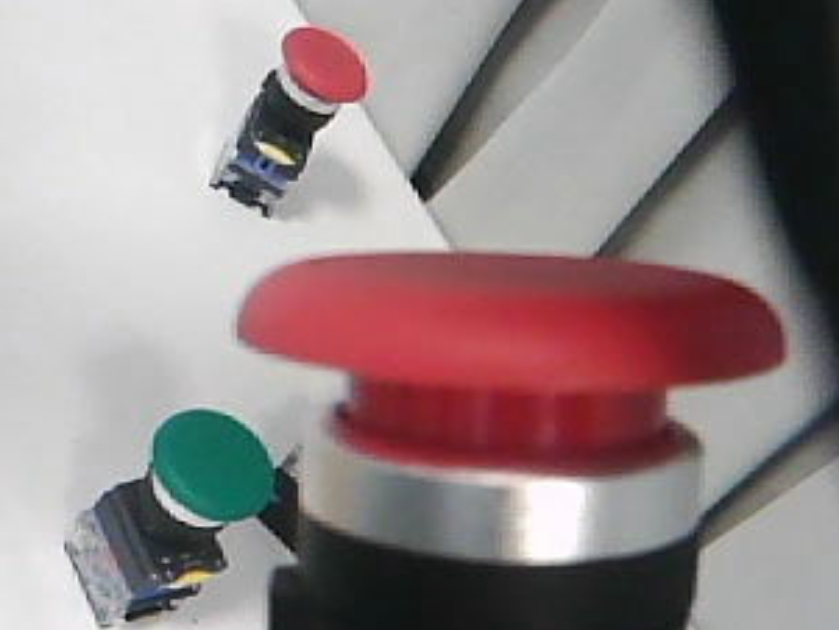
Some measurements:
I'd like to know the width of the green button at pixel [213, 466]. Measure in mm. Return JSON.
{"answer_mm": 38}
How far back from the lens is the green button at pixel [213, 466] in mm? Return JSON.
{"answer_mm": 410}
